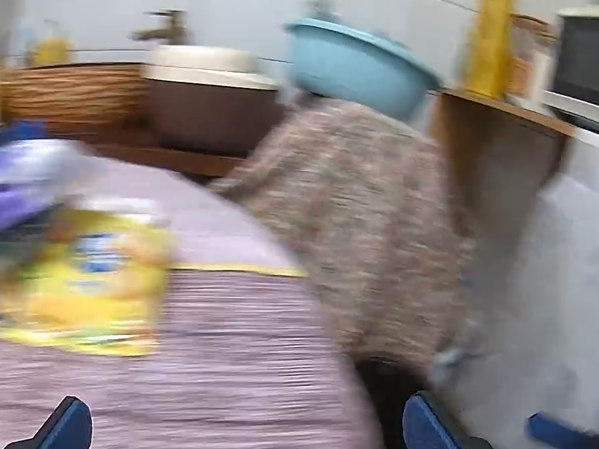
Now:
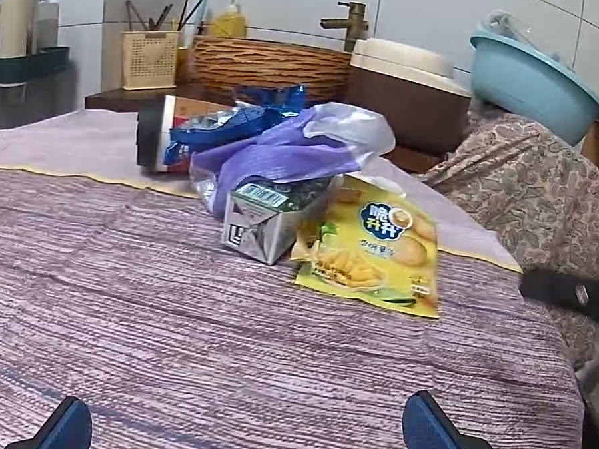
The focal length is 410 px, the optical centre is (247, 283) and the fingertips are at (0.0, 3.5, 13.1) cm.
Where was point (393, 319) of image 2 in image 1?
[91, 364]
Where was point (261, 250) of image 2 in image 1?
out of view
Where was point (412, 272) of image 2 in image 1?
[125, 305]
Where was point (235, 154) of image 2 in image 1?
out of view
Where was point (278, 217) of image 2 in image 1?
out of view
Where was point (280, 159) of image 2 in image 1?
out of view
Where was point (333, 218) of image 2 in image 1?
[44, 260]
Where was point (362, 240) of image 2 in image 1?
[68, 279]
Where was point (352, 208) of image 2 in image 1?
[60, 245]
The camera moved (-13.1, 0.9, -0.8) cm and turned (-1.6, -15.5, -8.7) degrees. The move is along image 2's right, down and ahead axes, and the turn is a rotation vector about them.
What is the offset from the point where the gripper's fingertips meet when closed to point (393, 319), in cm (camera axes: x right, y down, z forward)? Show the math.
Same point in image 1: (91, 364)
Lens distortion: too large to triangulate
Depth by eye ≈ 26.1 cm
Right of the camera ≈ 9.7 cm
Down from the camera ≈ 2.4 cm
From the fingertips = (right, down, depth) - fingertips = (9.7, 2.4, 26.1) - (0.0, 3.5, 13.1) = (9.7, -1.1, 13.0) cm
Between the fingers? no
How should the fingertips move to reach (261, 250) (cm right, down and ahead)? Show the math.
Same point in image 1: out of view, so can't triangulate
Depth by eye ≈ 29.2 cm
Right of the camera = (x - centre x) · depth / focal length = (261 - 247) · 29.2 / 410 = 1.0 cm
Down from the camera = (y - centre y) · depth / focal length = (250 - 283) · 29.2 / 410 = -2.4 cm
From the fingertips = (right, down, depth) - fingertips = (1.0, -2.4, 29.2) - (0.0, 3.5, 13.1) = (1.0, -5.9, 16.1) cm
Between the fingers? no
